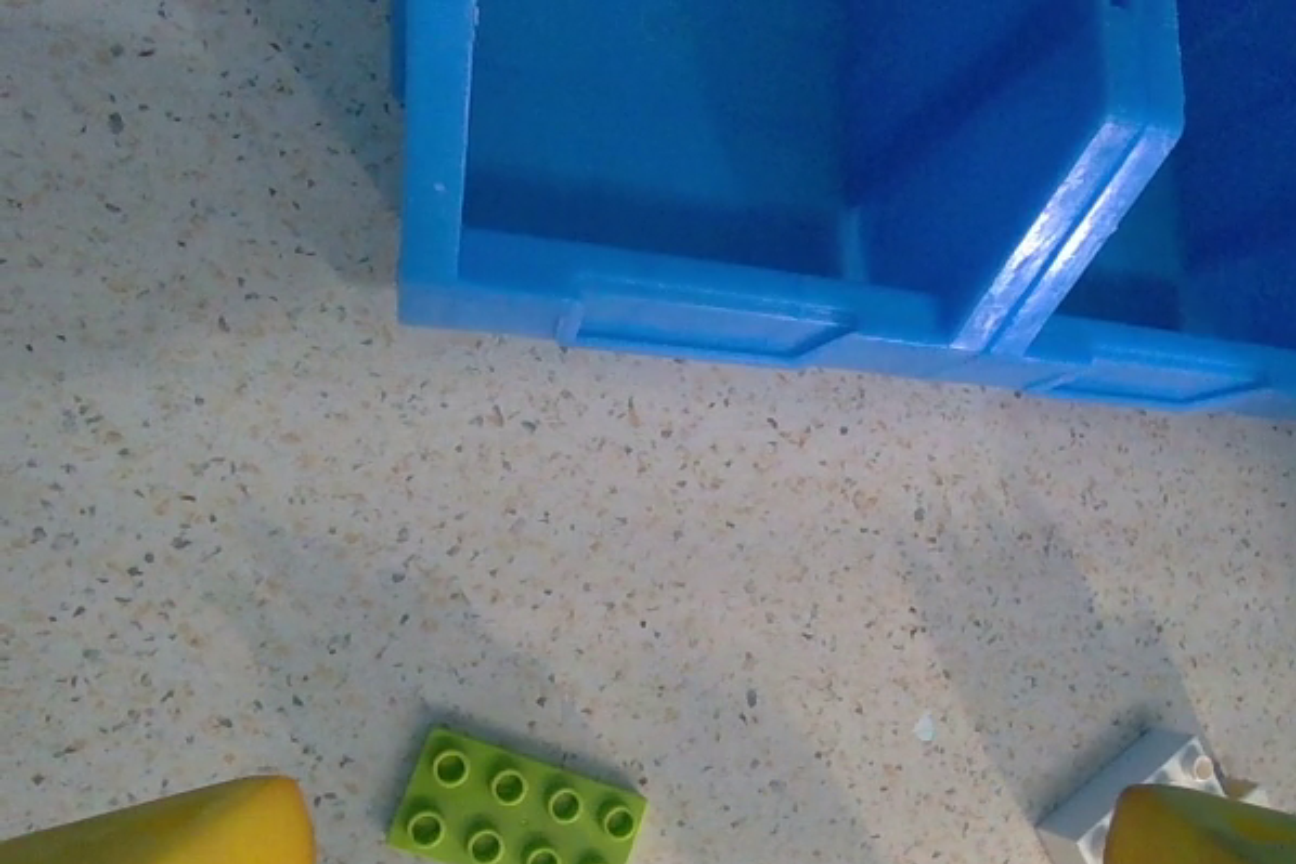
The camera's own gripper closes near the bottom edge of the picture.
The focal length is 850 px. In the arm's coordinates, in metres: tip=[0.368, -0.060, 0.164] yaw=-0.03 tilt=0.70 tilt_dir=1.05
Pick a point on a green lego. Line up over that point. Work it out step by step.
Green lego: at (488, 810)
Spot straight below the gripper: (508, 707)
Gap right in the picture ≈ -0.006 m
Gap up in the picture ≈ -0.025 m
Picture right, in the arm's axes = (cos(yaw), sin(yaw)) = (cos(-0.03), sin(-0.03)) = (1.000, -0.030)
Picture up, in the arm's axes = (-sin(yaw), cos(yaw)) = (0.030, 1.000)
Move = gap right · picture right + gap up · picture up = -0.006 · (1.000, -0.030) + (-0.025) · (0.030, 1.000) = (-0.007, -0.025) m
Target = tip + move = (0.368, -0.060) + (-0.007, -0.025) = (0.361, -0.085) m
Length of the move = √((-0.007)² + (-0.025)²) = 0.026 m
Lined up before the move (within 0.02 m)? 0.026 ≥ 0.02, so no
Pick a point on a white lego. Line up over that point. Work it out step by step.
White lego: at (1173, 758)
Spot straight below the gripper: (508, 707)
Gap right in the picture ≈ 0.224 m
Gap up in the picture ≈ -0.022 m
Picture right, in the arm's axes = (cos(yaw), sin(yaw)) = (cos(-0.03), sin(-0.03)) = (1.000, -0.030)
Picture up, in the arm's axes = (-sin(yaw), cos(yaw)) = (0.030, 1.000)
Move = gap right · picture right + gap up · picture up = 0.224 · (1.000, -0.030) + (-0.022) · (0.030, 1.000) = (0.223, -0.029) m
Target = tip + move = (0.368, -0.060) + (0.223, -0.029) = (0.591, -0.089) m
Length of the move = √(0.223² + (-0.029)²) = 0.225 m
Lined up before the move (within 0.02 m)? 0.225 ≥ 0.02, so no
